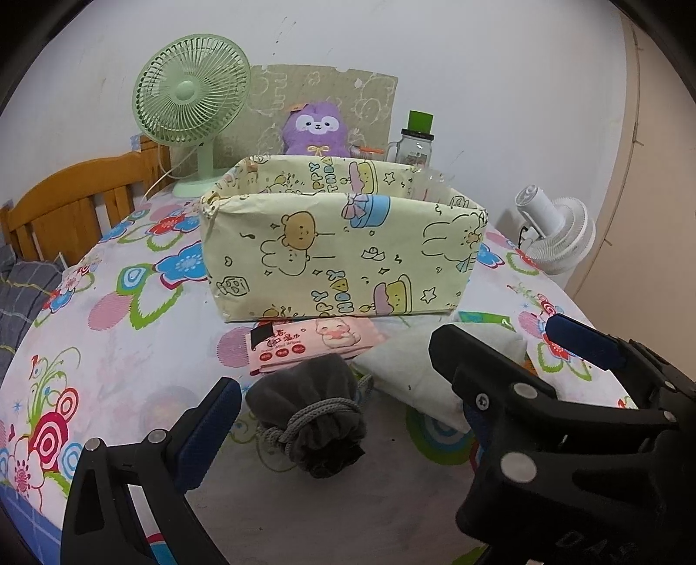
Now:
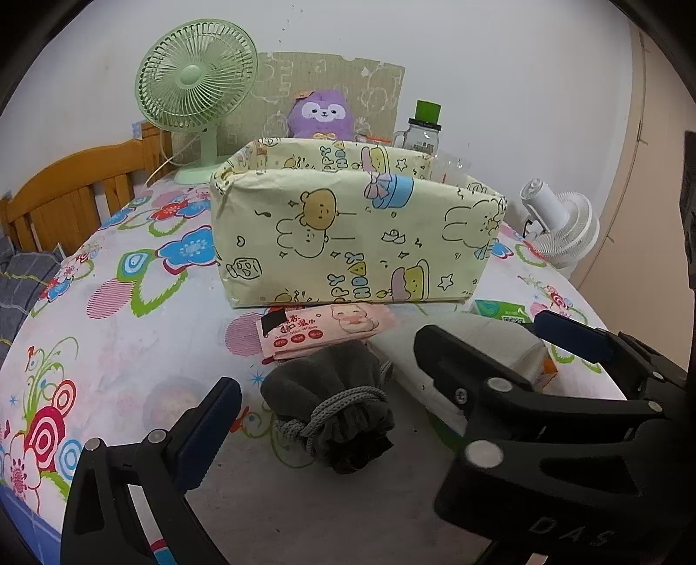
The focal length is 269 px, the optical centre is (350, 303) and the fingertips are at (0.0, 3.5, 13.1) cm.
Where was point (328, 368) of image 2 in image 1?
[306, 380]
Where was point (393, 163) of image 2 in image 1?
[381, 177]
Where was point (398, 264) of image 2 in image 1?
[379, 279]
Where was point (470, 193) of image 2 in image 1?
[448, 208]
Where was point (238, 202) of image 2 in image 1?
[224, 225]
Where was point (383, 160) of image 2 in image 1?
[370, 174]
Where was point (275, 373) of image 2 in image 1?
[258, 384]
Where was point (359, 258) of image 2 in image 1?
[340, 275]
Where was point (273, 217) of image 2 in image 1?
[257, 238]
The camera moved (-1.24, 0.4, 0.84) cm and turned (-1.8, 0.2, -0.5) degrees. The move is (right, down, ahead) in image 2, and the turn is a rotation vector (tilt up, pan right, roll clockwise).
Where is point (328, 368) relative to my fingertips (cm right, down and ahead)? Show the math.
In image 1: (306, 380)
Lens distortion: too large to triangulate
Depth by eye ≈ 11.9 cm
Right of the camera = (x - centre x) · depth / focal length = (328 - 350) · 11.9 / 269 = -1.0 cm
Down from the camera = (y - centre y) · depth / focal length = (368 - 303) · 11.9 / 269 = 2.9 cm
From the fingertips = (right, down, depth) - fingertips = (-1.0, 2.9, 11.9) - (0.0, 3.5, 13.1) = (-1.0, -0.6, -1.2) cm
Between the fingers? yes
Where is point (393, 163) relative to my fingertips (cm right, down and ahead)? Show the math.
In image 1: (381, 177)
Lens distortion: too large to triangulate
Depth by eye ≈ 26.2 cm
Right of the camera ≈ 4.7 cm
Down from the camera ≈ -15.4 cm
From the fingertips = (right, down, depth) - fingertips = (4.7, -15.4, 26.2) - (0.0, 3.5, 13.1) = (4.7, -18.9, 13.1) cm
Between the fingers? no
